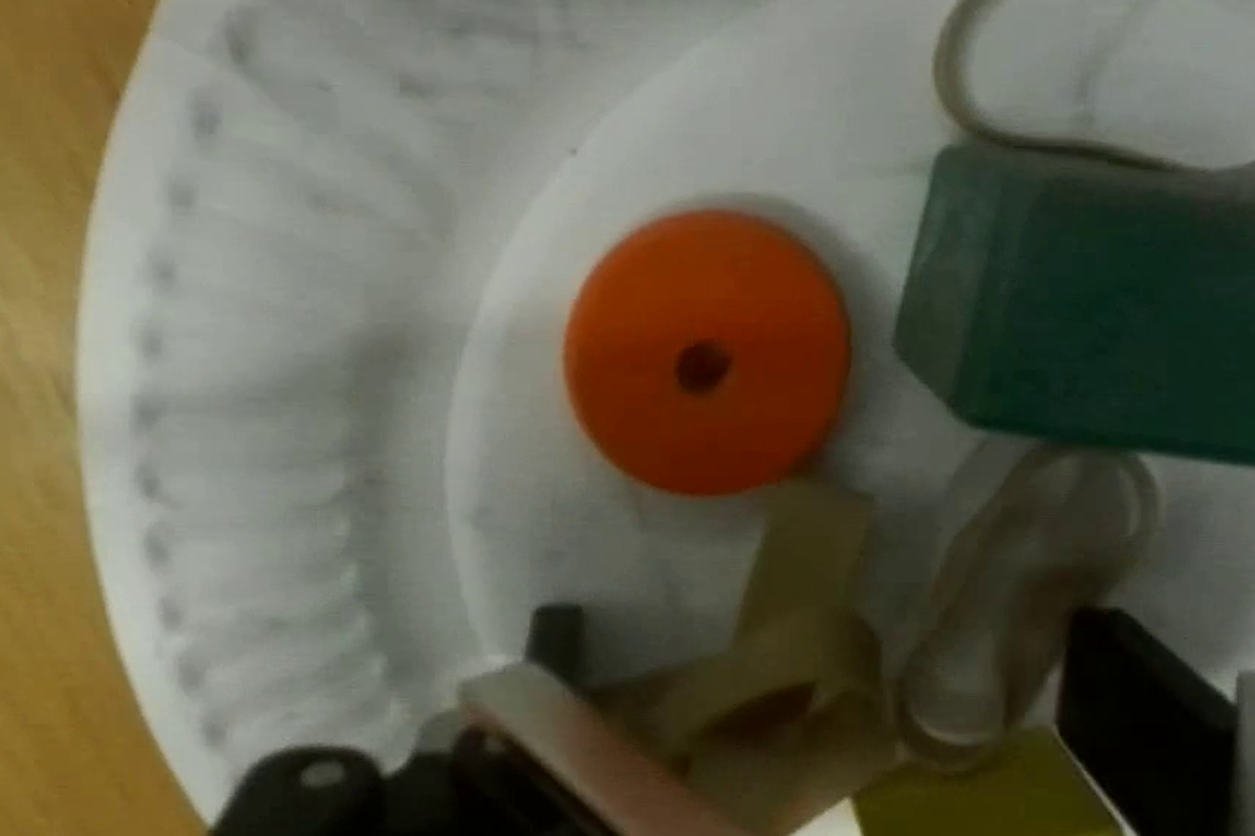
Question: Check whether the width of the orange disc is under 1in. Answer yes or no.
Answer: No.

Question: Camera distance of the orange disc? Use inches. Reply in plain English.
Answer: Somewhere near 5.7in.

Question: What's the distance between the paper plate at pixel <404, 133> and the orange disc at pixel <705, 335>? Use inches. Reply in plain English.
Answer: 1.8in

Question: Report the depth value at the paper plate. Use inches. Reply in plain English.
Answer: Somewhere near 5.4in.

